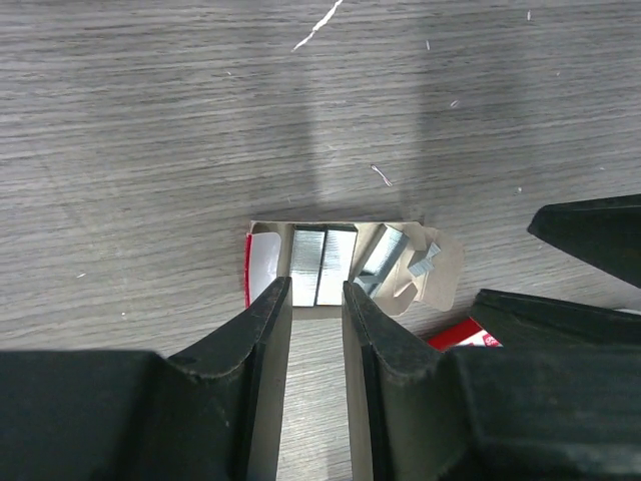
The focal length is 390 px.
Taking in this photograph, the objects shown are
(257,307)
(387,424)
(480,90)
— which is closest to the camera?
(387,424)

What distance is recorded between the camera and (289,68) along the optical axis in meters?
0.14

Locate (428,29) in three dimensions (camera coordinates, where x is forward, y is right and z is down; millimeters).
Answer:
(144, 40, -79)

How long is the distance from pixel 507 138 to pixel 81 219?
0.17m

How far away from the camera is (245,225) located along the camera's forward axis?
156mm

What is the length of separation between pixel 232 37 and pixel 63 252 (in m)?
0.10

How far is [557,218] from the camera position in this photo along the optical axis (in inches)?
5.39

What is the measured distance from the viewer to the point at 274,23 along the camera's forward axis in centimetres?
13.2

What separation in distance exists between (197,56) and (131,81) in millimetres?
23

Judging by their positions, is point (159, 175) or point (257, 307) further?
point (159, 175)

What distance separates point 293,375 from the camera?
0.19 meters

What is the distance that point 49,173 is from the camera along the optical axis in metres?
0.13

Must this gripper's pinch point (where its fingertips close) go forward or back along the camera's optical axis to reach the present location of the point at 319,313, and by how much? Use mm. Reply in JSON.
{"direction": "forward", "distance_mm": 25}

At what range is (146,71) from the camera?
5.07 inches

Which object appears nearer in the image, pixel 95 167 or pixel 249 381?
pixel 249 381

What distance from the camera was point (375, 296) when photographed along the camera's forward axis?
0.588ft

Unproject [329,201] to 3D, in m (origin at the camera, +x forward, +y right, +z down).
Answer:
(0.160, 0.003, -0.016)

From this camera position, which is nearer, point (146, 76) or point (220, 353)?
point (220, 353)

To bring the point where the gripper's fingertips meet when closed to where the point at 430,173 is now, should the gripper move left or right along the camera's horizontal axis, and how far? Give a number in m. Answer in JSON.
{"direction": "right", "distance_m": 0.048}

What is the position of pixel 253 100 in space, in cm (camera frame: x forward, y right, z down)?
(14.0, -2.4, -5.0)

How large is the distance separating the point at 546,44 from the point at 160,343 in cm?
20.1

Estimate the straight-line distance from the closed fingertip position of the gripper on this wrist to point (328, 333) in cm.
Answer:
4.4

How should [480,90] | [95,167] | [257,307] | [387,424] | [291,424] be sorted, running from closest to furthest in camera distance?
[387,424]
[257,307]
[95,167]
[480,90]
[291,424]

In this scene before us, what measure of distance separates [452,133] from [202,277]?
4.65 inches

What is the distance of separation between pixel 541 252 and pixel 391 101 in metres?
0.11

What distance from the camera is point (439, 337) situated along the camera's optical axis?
19.5 cm

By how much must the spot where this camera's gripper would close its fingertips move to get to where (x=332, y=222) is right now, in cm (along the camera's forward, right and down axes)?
(1.3, 0.7, -2.5)
